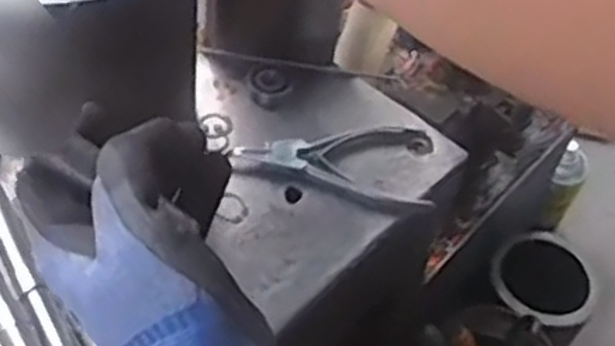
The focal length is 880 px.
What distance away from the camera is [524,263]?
94.4 centimetres

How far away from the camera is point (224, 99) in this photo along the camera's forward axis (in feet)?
2.122

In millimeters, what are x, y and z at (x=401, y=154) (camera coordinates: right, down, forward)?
(65, -13, 628)

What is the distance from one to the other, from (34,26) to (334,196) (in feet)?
0.788

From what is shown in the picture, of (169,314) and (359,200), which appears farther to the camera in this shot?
(359,200)

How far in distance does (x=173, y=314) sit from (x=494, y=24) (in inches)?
6.65

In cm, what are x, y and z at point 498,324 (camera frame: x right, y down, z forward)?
(18.6, 14.8, 88.7)

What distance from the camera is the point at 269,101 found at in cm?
64.2

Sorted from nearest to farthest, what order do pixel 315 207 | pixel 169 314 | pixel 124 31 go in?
pixel 169 314 < pixel 124 31 < pixel 315 207

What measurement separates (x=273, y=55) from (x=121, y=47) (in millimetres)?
209

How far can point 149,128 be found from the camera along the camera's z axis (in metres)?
0.386

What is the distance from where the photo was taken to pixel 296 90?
65.2 centimetres

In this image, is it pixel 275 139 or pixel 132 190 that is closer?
pixel 132 190

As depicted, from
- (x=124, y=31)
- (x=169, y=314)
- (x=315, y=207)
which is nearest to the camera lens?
(x=169, y=314)

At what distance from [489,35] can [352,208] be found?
25.3 centimetres

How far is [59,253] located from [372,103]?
0.339m

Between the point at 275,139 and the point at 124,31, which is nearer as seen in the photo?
the point at 124,31

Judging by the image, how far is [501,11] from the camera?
35.1 centimetres

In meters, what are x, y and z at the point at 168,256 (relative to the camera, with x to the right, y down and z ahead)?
(-0.053, 0.032, 0.332)

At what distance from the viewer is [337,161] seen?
613 millimetres

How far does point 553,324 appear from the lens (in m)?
0.893

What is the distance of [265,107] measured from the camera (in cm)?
64.1

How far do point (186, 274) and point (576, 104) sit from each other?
0.545ft
